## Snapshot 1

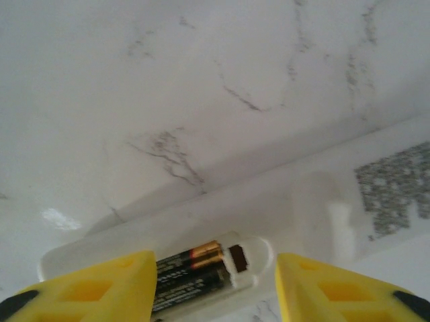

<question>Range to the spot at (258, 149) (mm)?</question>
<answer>115 millimeters</answer>
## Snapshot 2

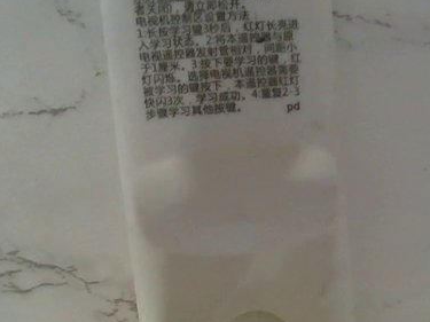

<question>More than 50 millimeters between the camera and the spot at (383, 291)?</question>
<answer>Yes</answer>
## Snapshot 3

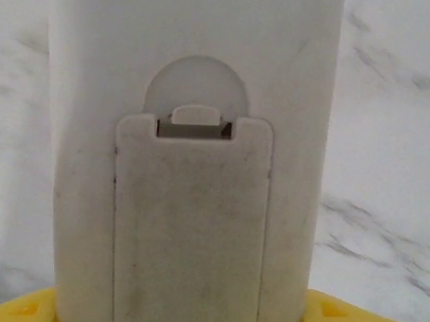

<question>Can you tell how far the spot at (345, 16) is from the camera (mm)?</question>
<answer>247 millimeters</answer>
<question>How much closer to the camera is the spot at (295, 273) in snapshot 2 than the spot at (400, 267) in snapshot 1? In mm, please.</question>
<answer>39 millimeters</answer>
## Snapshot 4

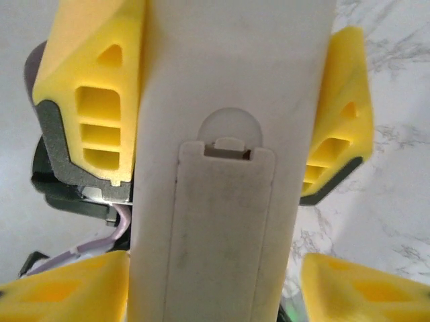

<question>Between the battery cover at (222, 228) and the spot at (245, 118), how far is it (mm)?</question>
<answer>29 millimeters</answer>
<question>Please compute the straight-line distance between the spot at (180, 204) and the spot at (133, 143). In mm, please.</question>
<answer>22 millimeters</answer>
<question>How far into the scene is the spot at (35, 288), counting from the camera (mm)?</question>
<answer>68 millimeters</answer>
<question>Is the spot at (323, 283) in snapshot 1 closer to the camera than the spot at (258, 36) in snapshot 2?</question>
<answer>Yes</answer>
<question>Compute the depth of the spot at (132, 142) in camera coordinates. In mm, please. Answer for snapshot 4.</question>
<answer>74 millimeters</answer>
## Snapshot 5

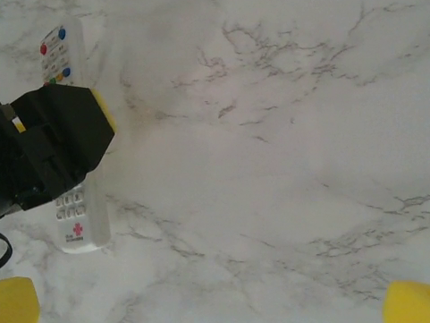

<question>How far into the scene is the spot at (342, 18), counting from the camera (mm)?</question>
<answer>217 millimeters</answer>
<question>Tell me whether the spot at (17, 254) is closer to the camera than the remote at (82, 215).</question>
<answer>No</answer>
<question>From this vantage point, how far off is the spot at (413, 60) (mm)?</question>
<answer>198 millimeters</answer>
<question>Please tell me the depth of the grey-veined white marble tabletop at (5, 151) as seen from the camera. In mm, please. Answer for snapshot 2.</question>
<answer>111 millimeters</answer>
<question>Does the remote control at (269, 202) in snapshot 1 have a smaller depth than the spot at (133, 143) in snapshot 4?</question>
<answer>No</answer>
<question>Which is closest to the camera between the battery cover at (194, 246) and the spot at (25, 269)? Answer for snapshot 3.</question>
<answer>The battery cover at (194, 246)</answer>
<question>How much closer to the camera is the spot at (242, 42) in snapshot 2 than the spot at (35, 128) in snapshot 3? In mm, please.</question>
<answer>269 millimeters</answer>
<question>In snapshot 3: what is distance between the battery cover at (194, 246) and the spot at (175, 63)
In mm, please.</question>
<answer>29 millimeters</answer>
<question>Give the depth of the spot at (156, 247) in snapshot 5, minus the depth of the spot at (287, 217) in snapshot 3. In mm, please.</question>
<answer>207 millimeters</answer>
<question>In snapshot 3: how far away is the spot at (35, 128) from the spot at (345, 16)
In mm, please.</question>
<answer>269 millimeters</answer>
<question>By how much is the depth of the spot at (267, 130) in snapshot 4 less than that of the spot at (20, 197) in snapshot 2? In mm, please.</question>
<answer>46 millimeters</answer>
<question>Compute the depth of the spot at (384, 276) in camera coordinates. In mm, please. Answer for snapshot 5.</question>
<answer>202 millimeters</answer>
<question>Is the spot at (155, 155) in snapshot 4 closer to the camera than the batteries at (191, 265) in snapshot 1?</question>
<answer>Yes</answer>
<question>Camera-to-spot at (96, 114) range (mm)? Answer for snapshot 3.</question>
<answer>63 millimeters</answer>
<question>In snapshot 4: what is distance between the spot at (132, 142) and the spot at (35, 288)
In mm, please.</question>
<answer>46 millimeters</answer>
